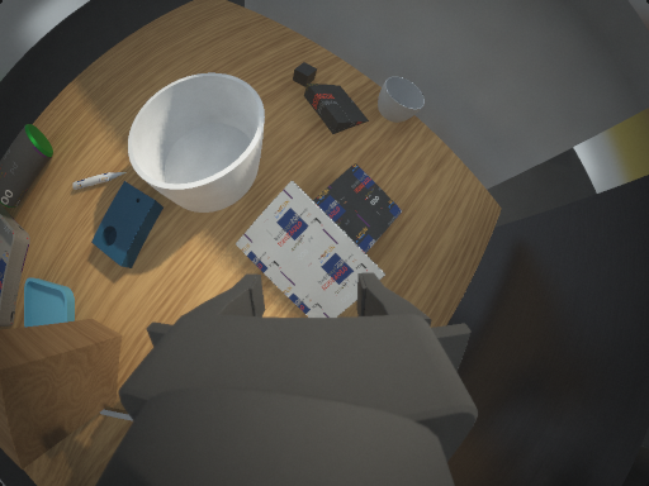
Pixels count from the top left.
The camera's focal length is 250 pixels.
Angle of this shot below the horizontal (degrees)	74
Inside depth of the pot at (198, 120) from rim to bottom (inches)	3.0
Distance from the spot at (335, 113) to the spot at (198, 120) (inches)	6.6
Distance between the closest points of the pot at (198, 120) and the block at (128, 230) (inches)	0.4
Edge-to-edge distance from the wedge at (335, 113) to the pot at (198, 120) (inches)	3.6
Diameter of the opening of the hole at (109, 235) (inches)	0.9
